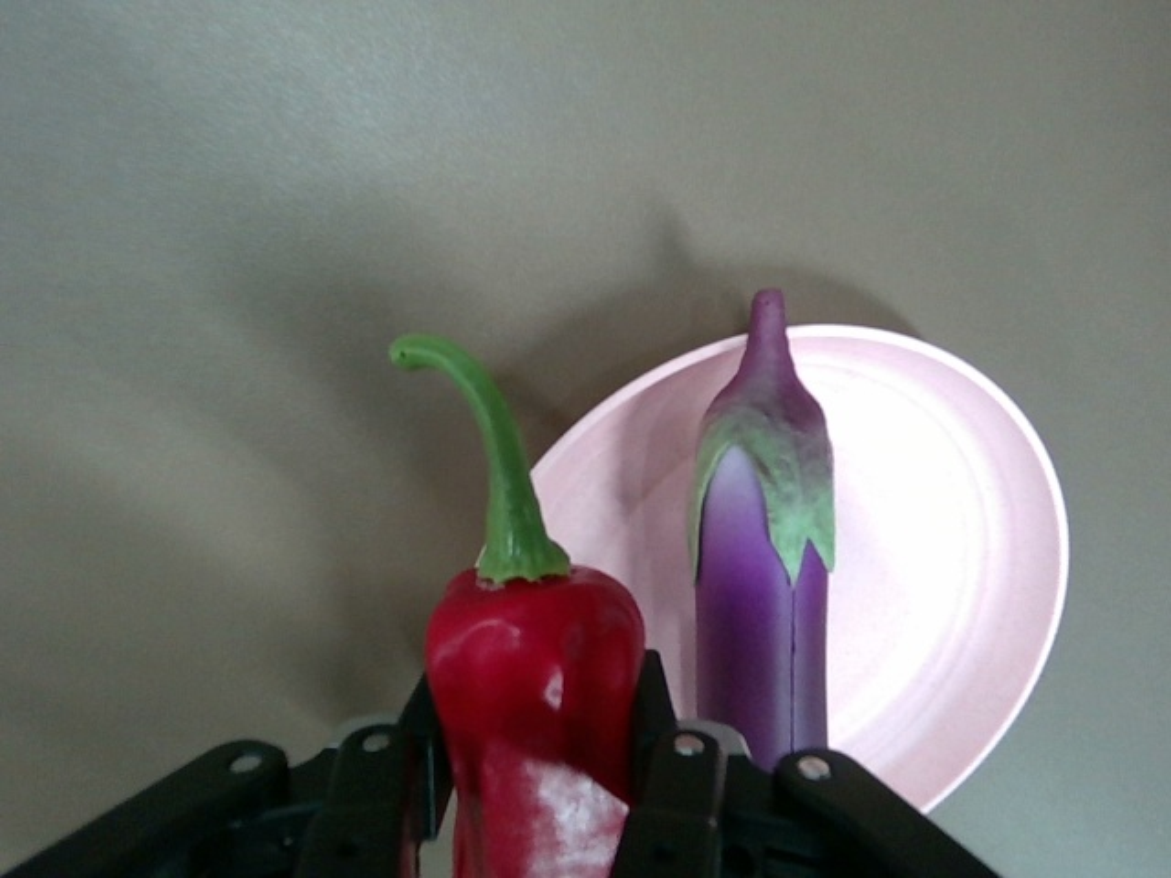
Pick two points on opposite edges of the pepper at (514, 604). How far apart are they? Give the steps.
True span ≈ 3.5 cm
Endpoints: (435, 613), (628, 592)
Apparent span = sqrt((628 - 435)^2 + (613 - 592)^2) = 194 px
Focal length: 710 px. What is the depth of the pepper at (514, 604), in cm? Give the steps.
Depth = focal length * true span / apparent span = 710 * 3.5 / 194 = 12.8 cm
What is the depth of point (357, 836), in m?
0.087
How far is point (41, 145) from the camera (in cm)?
16.5
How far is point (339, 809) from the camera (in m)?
0.093
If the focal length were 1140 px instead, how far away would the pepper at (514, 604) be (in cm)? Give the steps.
Depth = focal length * true span / apparent span = 1140 * 3.5 / 194 = 20.6 cm
